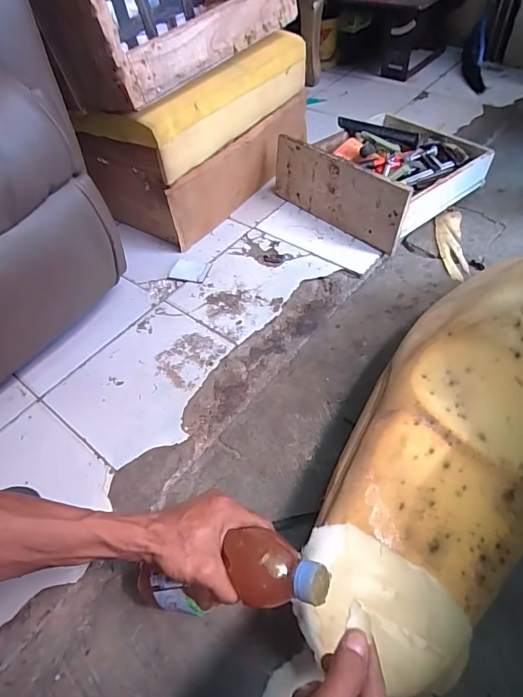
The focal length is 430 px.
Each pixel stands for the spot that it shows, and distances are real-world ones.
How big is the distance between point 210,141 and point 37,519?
0.779 meters

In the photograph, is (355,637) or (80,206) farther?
(80,206)

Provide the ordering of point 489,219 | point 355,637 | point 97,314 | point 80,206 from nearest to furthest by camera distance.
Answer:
point 355,637 < point 80,206 < point 97,314 < point 489,219

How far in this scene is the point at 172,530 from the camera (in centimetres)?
40.8

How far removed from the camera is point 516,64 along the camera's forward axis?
1.405 metres

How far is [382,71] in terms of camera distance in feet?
4.984

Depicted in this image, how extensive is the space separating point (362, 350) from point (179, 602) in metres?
0.507

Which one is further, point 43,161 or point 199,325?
point 199,325

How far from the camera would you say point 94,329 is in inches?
33.44

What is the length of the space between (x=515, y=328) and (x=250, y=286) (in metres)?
0.484

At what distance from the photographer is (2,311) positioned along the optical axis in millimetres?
724

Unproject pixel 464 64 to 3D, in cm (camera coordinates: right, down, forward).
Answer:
(72.3, -101.3, 150.9)

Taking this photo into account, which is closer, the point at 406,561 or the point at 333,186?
the point at 406,561

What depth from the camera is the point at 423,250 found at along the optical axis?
3.119ft

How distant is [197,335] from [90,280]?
0.220m

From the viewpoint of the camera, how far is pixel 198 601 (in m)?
0.421

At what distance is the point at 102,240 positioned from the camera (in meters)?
0.740

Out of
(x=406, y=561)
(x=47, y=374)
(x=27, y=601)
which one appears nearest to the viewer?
(x=406, y=561)

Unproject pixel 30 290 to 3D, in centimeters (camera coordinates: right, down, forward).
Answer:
(-40.7, -10.4, 74.5)

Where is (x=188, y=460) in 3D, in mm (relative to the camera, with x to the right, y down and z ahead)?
(-115, 175, 676)

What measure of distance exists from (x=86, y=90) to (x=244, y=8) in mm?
361

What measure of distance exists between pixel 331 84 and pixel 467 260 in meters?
0.963

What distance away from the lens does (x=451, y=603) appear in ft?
1.488
